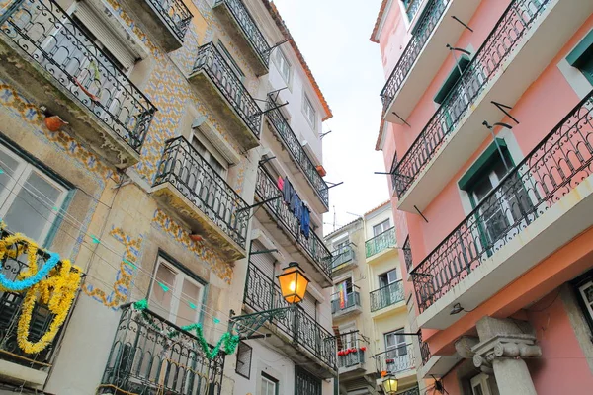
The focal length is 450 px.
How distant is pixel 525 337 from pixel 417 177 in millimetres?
4515

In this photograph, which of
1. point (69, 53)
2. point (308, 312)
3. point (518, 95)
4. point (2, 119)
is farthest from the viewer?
point (308, 312)

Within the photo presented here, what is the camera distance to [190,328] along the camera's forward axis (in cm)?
712

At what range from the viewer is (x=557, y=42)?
25.7ft

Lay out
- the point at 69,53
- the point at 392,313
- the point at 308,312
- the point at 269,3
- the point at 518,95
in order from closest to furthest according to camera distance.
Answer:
the point at 69,53 → the point at 518,95 → the point at 308,312 → the point at 269,3 → the point at 392,313

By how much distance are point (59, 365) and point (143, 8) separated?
269 inches

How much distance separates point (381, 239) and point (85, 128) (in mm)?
19218

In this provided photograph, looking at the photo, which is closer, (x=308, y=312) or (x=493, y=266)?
(x=493, y=266)

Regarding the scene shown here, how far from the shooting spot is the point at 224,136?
10875 millimetres

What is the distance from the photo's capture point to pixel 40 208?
19.3 ft

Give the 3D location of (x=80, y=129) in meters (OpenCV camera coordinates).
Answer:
(-3.15, -0.99, 6.62)

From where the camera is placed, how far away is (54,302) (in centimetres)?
529

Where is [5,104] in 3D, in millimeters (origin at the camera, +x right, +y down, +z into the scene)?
(-3735, -1198, 5812)

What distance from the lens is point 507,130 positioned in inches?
348

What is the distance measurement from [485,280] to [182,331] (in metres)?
4.98

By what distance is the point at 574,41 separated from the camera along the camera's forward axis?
7633 mm

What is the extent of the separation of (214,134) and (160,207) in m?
2.92

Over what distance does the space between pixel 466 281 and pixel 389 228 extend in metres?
16.3

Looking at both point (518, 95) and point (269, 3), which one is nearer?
point (518, 95)

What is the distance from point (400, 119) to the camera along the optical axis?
13.4m

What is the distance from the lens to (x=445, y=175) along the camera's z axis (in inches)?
408

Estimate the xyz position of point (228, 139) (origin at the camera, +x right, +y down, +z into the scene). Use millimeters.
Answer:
(-1649, -1408, 11031)

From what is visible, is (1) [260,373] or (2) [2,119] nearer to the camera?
(2) [2,119]
